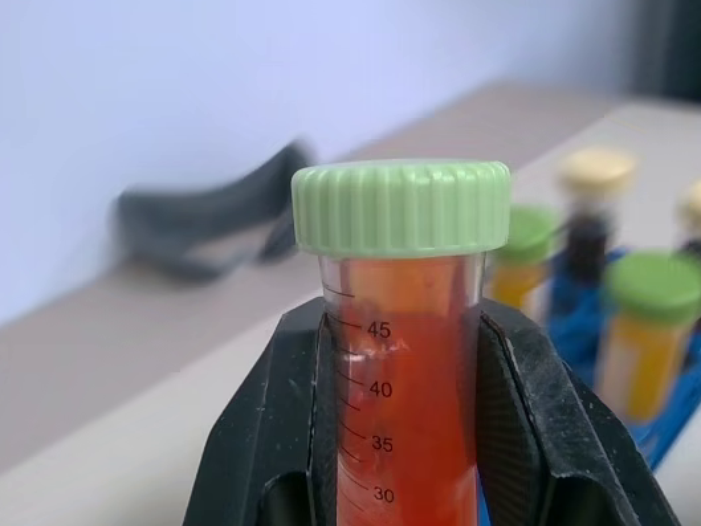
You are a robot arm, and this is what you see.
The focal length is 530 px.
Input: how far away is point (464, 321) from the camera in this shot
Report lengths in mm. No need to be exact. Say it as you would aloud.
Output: eighty-one millimetres
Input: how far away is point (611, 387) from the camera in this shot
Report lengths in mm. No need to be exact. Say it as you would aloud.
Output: two hundred twenty-eight millimetres
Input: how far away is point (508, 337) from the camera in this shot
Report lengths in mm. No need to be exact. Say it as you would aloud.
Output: seventy-seven millimetres
